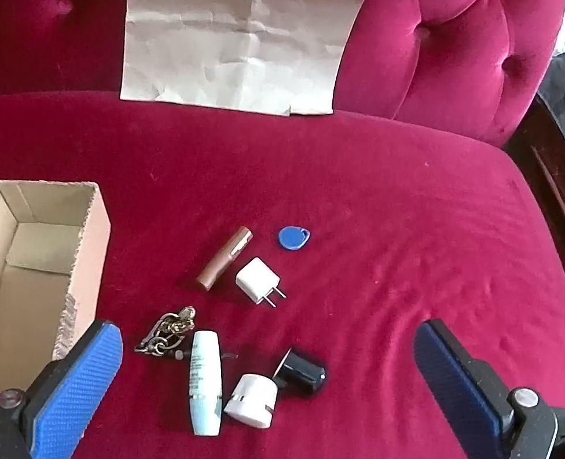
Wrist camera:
- the sofa seen at (393, 223) depth: 41 cm
- the point at (99, 15) observed depth: 38 cm
- viewer distance to the point at (112, 338): 10 cm
- the point at (19, 35) depth: 38 cm
- which farther the point at (385, 122) or the point at (266, 37): The point at (385, 122)
- front-most of the point at (502, 403), the point at (17, 62): The point at (502, 403)
- est. distance the sofa seen at (393, 223) to the point at (99, 15): 48 cm
